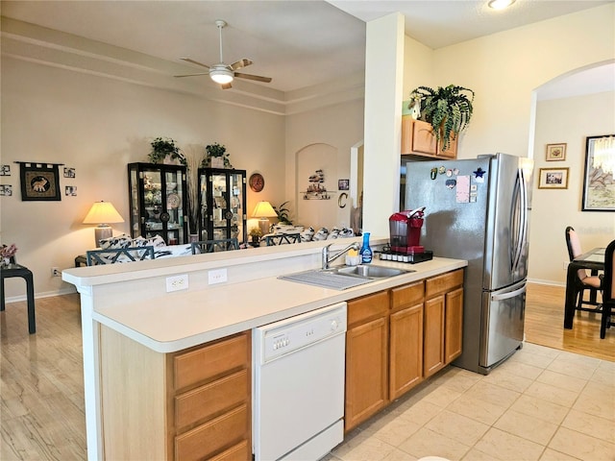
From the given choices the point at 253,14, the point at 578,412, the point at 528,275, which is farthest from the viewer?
the point at 528,275

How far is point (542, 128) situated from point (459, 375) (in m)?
4.79

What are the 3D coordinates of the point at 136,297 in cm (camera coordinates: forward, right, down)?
(182, -80, 31)

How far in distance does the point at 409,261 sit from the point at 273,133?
584cm

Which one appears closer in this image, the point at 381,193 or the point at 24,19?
the point at 381,193

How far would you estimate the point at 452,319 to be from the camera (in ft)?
9.89

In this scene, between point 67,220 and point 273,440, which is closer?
point 273,440

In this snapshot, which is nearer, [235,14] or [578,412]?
[578,412]

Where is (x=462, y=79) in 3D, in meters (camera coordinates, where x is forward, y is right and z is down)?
(3.95, 1.57, -1.54)

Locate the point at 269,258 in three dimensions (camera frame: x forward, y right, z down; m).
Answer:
(2.37, -0.23, 0.17)

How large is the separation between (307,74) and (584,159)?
178 inches

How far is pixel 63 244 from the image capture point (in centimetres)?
551

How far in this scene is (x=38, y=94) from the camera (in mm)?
5191

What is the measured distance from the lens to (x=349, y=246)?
9.35ft

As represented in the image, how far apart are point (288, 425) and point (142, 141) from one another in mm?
5553

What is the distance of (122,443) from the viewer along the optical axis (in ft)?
5.35

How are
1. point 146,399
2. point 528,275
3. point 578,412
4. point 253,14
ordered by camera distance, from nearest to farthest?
point 146,399
point 578,412
point 253,14
point 528,275

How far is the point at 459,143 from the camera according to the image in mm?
3986

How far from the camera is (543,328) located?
13.4 feet

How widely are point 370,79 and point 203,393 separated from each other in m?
3.09

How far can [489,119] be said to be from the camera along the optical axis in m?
3.80

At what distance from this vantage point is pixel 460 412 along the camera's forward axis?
2.53 meters

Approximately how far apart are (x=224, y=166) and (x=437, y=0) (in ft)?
15.3
